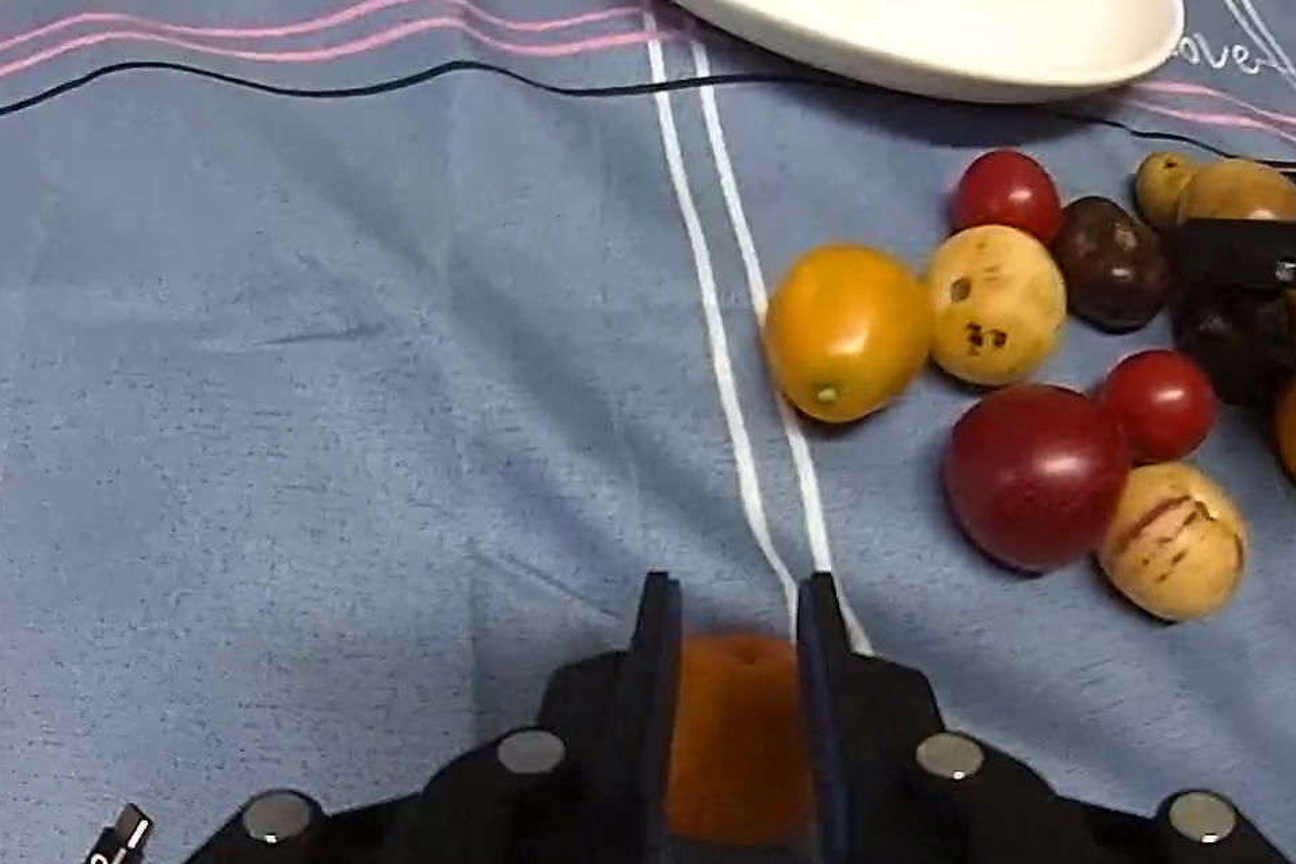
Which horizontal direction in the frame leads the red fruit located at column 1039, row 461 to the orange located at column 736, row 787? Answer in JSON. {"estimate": "left"}
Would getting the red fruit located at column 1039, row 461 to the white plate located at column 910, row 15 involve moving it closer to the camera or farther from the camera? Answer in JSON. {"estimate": "farther"}
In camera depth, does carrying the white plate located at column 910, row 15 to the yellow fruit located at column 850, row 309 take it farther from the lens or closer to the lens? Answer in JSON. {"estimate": "closer"}
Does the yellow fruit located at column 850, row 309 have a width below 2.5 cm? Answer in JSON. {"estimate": false}
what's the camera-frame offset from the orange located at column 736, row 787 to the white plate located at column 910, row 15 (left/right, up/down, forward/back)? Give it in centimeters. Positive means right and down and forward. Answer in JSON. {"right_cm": 6.3, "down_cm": -19.7, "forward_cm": 15.3}
